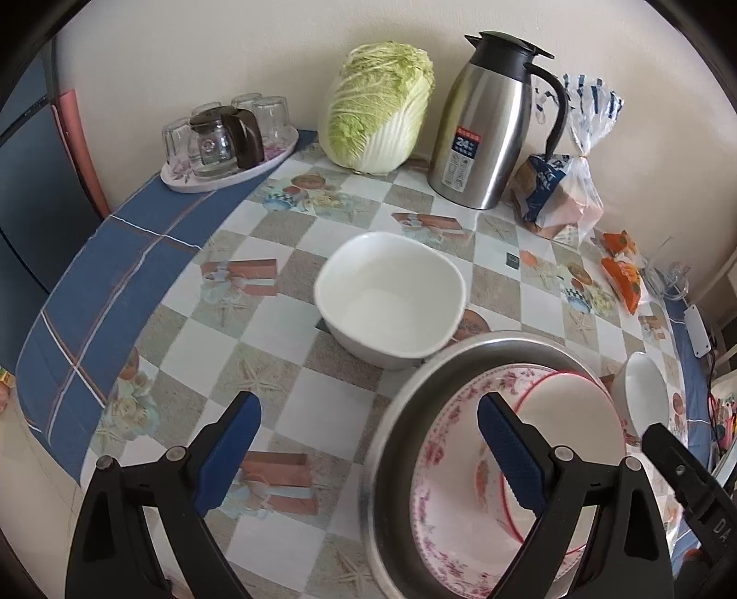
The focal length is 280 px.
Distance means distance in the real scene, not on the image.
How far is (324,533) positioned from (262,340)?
0.567 ft

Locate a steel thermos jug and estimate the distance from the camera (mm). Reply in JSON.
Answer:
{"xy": [488, 125], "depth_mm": 279}

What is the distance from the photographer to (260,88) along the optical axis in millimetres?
415

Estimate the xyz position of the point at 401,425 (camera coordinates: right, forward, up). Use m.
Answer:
(0.021, 0.159, -0.065)

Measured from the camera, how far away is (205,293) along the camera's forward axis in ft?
0.86

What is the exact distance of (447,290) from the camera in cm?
23.0

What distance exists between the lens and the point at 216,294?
265 millimetres

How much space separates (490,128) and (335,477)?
0.42m

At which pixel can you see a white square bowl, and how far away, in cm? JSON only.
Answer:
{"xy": [390, 299], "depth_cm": 27.8}

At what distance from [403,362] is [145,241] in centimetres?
38.0

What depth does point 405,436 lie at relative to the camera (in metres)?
0.16

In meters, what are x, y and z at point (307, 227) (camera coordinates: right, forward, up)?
(-0.072, 0.325, 0.107)

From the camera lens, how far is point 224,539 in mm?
148

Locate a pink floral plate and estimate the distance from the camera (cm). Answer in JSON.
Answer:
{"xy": [437, 461], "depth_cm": 16.4}

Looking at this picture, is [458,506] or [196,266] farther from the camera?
[196,266]

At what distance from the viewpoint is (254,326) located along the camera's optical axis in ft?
0.82

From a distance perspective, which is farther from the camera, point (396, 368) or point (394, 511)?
point (396, 368)

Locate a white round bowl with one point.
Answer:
(644, 397)

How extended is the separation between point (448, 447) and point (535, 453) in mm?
112

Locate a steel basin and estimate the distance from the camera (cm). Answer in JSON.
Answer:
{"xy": [497, 337], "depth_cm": 19.3}

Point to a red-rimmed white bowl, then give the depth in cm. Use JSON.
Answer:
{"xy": [575, 428], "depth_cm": 15.0}

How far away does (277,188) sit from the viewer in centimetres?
36.4

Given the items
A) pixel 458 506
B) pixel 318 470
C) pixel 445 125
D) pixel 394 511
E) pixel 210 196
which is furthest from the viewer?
pixel 210 196
